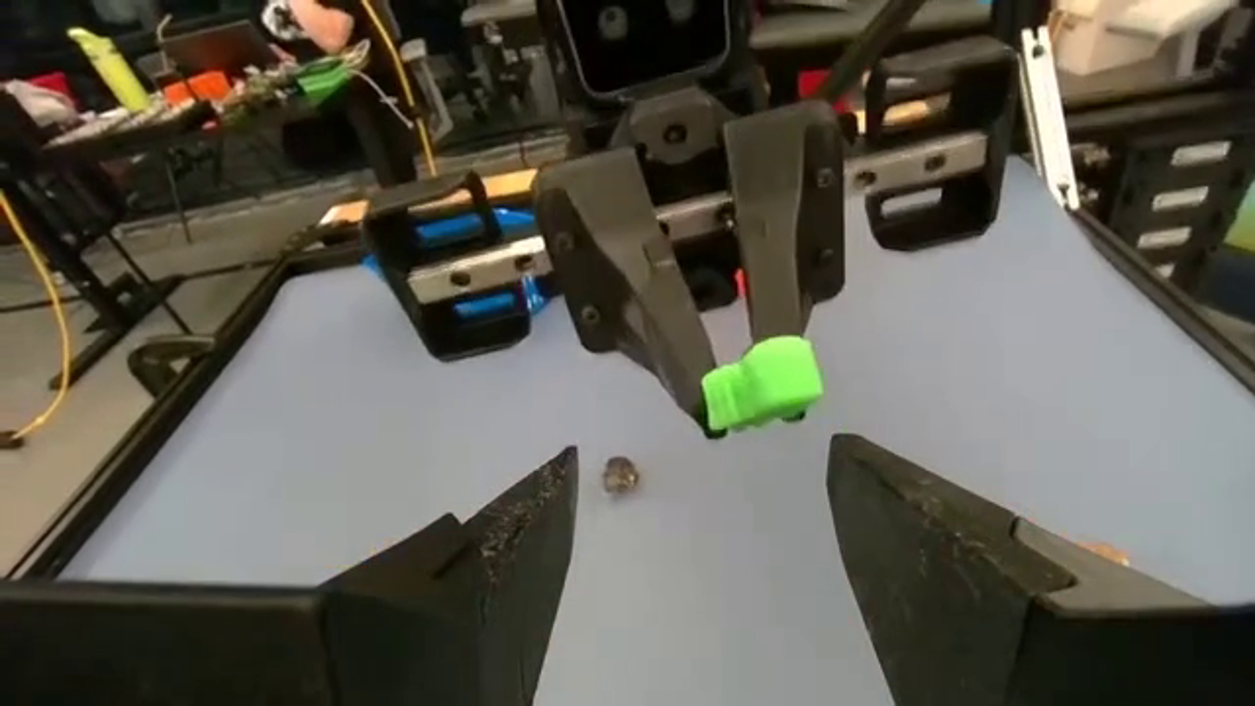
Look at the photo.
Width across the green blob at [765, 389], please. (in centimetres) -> 1.3 centimeters
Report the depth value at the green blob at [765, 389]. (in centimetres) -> 10.5 centimeters
